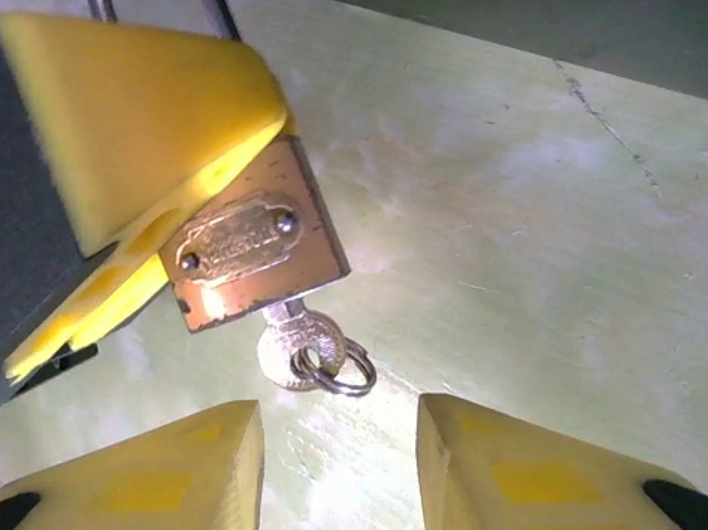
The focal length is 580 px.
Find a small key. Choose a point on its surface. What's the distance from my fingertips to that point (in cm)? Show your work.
Where the fingertips would meet: at (339, 425), depth: about 9.3 cm
Small key: at (296, 327), depth: about 10.1 cm
Forward = object depth - fingertip depth = 10.1 - 9.3 = 0.8 cm
Right of the fingertips: about -0.7 cm
Down from the fingertips: about -1.4 cm
Distance = sqrt(forward^2 + right^2 + down^2) = sqrt(0.8^2 + (-0.7)^2 + (-1.4)^2) = 1.8 cm
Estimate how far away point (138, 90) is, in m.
0.082
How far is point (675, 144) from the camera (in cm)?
10.7
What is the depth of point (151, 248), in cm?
9.4
